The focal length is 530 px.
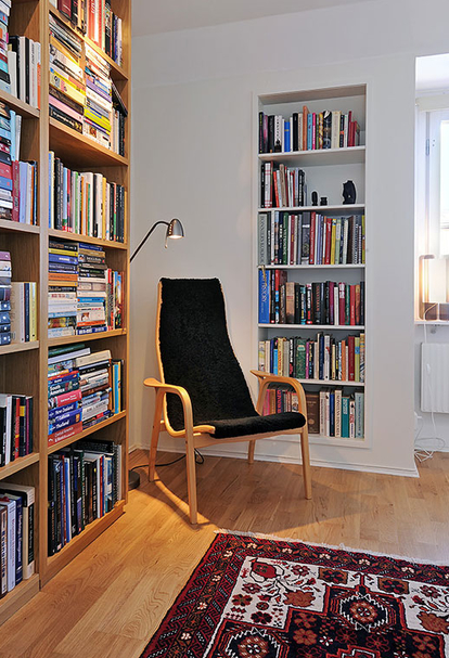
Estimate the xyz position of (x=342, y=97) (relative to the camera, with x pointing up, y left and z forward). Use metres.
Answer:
(1.41, -0.72, 3.20)

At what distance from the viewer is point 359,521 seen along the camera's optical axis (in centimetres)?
234

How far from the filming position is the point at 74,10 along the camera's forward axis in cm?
187

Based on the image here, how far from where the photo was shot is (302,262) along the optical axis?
3.15 meters

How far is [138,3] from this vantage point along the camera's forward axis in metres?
2.93

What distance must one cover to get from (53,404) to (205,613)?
0.84m

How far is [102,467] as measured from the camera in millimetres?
2186

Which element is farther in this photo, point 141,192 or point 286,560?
point 141,192

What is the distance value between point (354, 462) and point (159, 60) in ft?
9.00

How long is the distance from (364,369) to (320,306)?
0.44 m

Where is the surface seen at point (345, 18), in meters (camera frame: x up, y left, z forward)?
(1.76, -0.68, 2.96)

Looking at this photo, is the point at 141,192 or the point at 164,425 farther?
the point at 141,192

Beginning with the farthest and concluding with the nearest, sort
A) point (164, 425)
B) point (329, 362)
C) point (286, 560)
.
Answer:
point (329, 362) > point (164, 425) > point (286, 560)

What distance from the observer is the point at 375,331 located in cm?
303

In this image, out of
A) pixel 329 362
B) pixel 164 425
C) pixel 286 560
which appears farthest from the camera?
pixel 329 362

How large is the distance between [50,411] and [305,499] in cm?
136

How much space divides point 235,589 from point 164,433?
5.49 ft

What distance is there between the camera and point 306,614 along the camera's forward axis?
166 centimetres

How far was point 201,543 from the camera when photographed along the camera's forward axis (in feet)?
6.94

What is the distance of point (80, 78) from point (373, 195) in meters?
1.74

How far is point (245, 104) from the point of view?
10.4ft

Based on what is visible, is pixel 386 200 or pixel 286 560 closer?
pixel 286 560

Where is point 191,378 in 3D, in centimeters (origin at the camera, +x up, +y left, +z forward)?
(-26, 18, 280)
